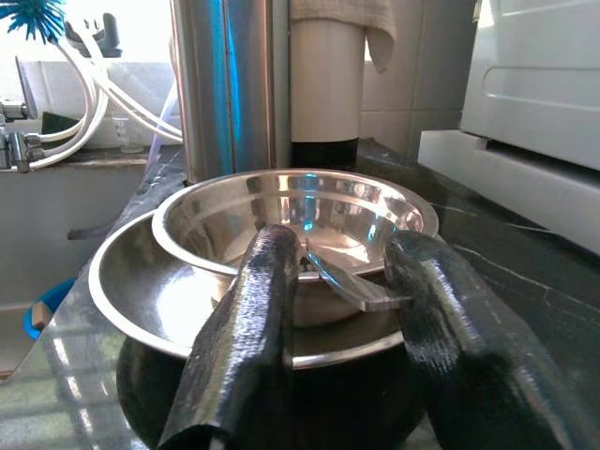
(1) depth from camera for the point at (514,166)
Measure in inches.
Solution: It's about 15.2 in away.
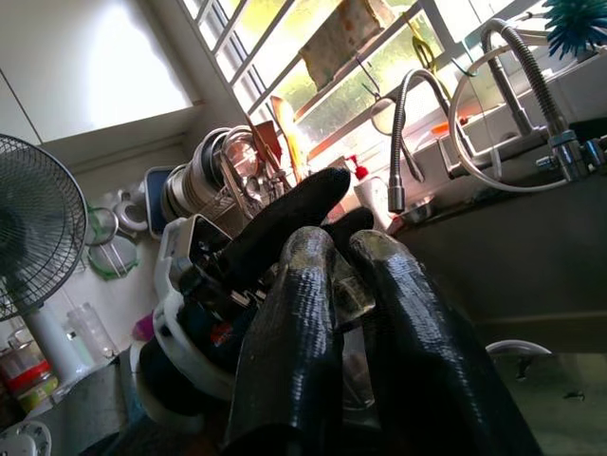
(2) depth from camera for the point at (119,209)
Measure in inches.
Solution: It's about 46.7 in away.
